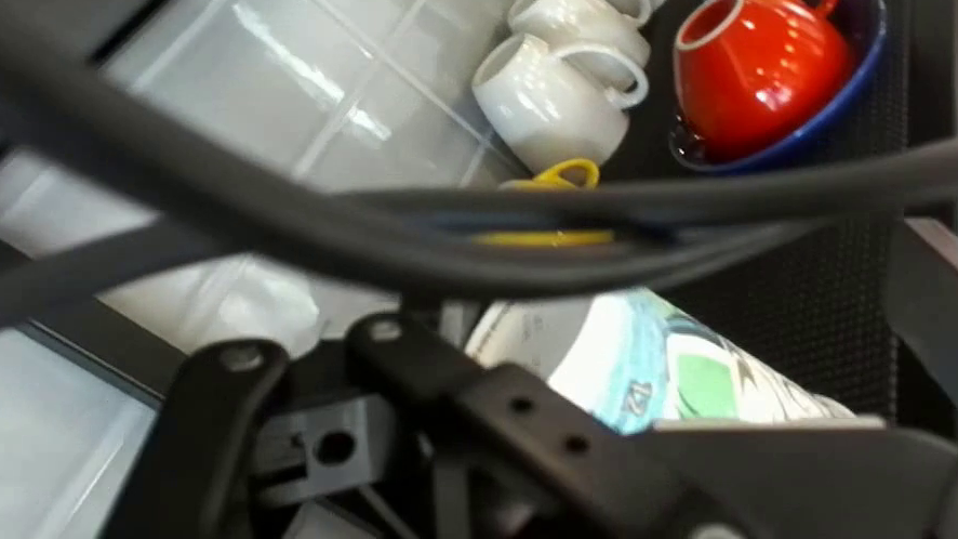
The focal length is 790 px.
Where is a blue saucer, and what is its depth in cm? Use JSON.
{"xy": [862, 12], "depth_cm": 41.8}
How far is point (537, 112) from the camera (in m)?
0.56
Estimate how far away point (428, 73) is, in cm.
60.7
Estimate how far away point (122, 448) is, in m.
0.40
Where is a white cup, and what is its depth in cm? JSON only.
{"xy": [554, 113], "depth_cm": 56.5}
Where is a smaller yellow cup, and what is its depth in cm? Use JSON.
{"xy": [579, 169], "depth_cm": 54.2}
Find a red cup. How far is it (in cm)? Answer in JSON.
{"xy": [761, 53], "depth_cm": 39.9}
